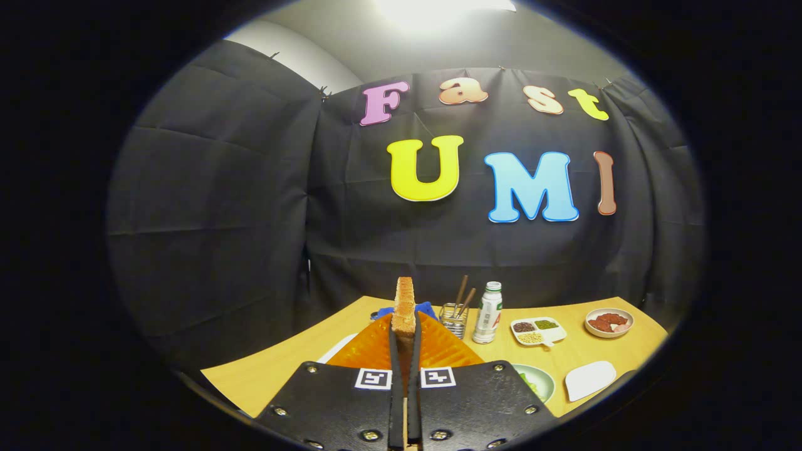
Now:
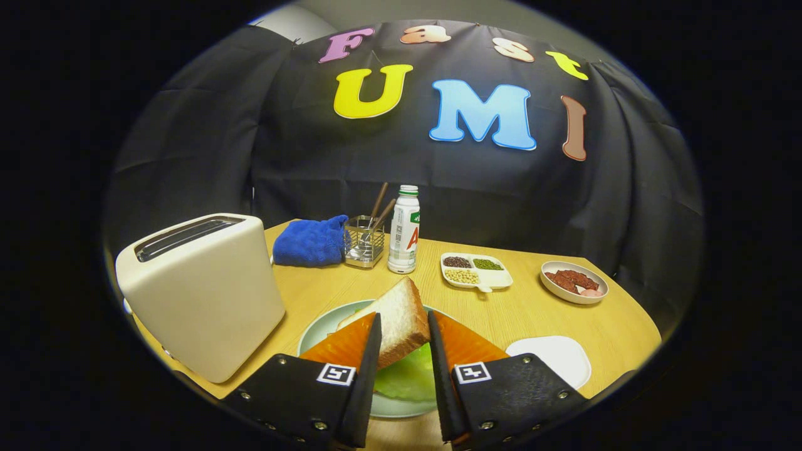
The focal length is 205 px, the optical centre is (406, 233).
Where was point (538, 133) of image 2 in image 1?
[579, 201]
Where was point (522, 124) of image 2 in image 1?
[566, 196]
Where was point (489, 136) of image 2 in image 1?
[540, 213]
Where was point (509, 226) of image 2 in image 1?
[559, 287]
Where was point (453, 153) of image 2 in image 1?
[511, 233]
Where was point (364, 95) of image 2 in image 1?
[421, 173]
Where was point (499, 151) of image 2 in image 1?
[548, 226]
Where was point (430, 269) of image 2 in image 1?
[505, 336]
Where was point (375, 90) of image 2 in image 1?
[432, 168]
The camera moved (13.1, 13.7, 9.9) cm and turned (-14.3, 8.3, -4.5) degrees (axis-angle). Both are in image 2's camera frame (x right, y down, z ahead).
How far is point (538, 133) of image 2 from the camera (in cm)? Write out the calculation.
Match in image 1: (579, 201)
Lens distortion: too large to triangulate
Estimated depth ~ 49.1 cm
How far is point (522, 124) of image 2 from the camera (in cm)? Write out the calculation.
Match in image 1: (566, 196)
Lens distortion: too large to triangulate
Estimated depth ~ 49.5 cm
